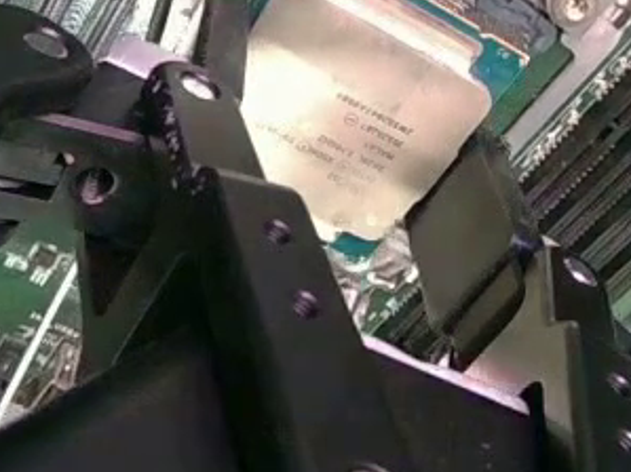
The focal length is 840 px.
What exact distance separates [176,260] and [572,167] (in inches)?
4.38

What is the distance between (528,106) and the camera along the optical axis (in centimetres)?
16.8

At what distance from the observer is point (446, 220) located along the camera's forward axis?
0.147 metres

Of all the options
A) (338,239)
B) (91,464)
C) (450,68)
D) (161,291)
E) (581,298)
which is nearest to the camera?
(91,464)

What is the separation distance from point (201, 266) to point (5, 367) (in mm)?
150

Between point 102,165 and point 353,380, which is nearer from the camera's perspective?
point 353,380

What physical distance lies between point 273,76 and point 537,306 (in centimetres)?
5.7

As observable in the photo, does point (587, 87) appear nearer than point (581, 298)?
No

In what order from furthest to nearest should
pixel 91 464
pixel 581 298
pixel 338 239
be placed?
pixel 338 239
pixel 581 298
pixel 91 464

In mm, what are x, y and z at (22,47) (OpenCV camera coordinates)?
(-36, -23, 98)

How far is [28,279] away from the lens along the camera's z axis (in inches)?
7.83

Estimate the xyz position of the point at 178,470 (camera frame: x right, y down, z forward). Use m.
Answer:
(-0.011, 0.018, 0.067)

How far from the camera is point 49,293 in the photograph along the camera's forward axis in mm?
202

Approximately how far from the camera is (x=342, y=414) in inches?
2.75

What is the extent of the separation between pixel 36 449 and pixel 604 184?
145mm

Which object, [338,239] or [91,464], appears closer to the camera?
[91,464]

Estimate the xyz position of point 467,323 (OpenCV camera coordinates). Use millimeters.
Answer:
(23, 13, 129)

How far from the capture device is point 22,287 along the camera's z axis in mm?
200

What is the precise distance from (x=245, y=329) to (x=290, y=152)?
0.253ft

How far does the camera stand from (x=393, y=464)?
68mm

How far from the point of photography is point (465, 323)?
130mm

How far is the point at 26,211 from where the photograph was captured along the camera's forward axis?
10.0 cm
